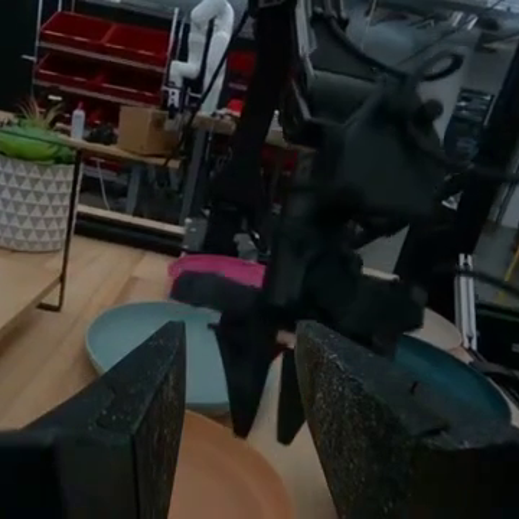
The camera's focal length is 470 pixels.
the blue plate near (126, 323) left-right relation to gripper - Left
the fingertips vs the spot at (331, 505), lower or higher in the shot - Higher
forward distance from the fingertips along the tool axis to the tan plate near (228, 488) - 14.9 centimetres
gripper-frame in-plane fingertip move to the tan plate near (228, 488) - 0.5 centimetres to the right and 19.6 centimetres down
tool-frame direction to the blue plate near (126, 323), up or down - Down
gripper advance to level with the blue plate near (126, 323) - 33.6 centimetres
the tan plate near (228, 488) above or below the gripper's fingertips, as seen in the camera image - Below
